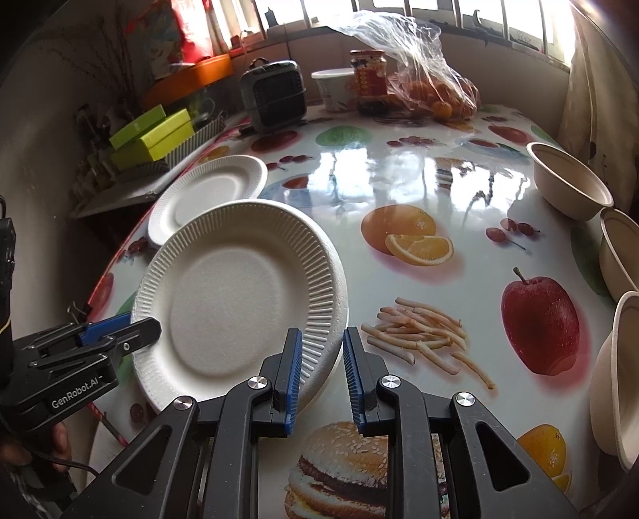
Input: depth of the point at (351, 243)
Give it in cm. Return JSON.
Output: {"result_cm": 19.7}
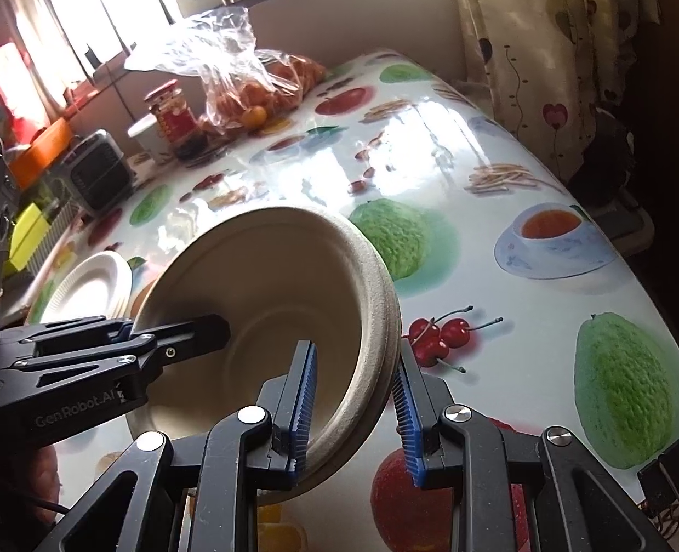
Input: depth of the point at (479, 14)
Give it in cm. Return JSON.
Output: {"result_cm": 36.7}
